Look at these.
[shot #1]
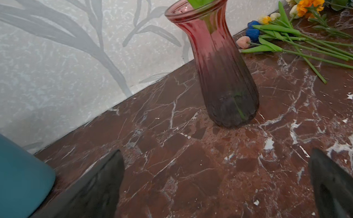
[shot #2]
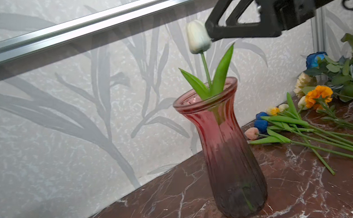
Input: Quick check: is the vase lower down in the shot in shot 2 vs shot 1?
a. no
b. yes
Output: b. yes
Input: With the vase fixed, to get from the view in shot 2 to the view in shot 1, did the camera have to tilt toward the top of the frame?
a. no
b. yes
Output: a. no
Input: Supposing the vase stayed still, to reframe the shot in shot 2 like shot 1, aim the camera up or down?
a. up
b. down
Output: b. down
